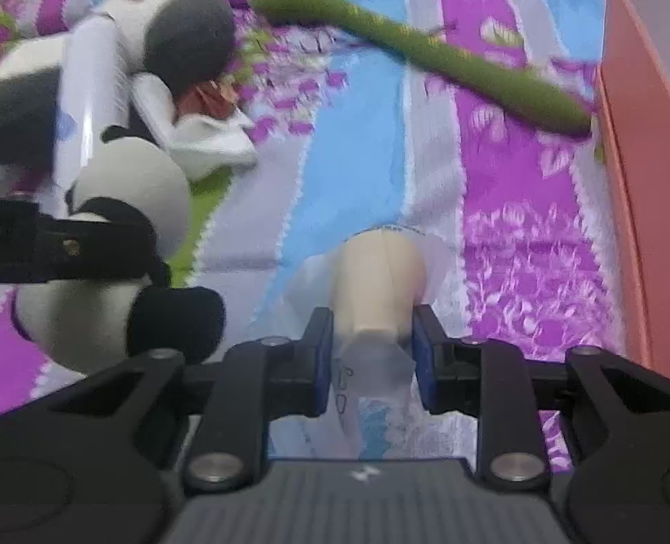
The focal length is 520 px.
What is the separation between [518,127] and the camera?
1.224ft

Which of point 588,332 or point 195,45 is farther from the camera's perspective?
point 195,45

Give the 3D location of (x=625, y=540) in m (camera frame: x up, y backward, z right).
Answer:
(-0.033, -0.047, 0.032)

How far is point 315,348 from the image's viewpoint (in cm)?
11.5

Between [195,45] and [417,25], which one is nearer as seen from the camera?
[195,45]

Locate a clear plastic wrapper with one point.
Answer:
[376,284]

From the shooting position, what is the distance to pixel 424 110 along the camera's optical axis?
394 millimetres

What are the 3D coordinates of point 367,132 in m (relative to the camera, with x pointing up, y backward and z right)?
(0.108, -0.391, 0.025)

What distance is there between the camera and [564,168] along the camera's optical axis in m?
0.328

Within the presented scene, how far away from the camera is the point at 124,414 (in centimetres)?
7.6

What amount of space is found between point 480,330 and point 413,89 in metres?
0.249

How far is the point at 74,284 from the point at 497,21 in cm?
47.9

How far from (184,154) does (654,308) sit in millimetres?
329

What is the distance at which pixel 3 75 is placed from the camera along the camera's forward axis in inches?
15.06

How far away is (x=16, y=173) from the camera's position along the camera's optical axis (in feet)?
1.483

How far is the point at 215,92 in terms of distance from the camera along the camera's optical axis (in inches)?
16.42

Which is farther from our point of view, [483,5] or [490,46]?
[483,5]

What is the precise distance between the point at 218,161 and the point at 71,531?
0.352m
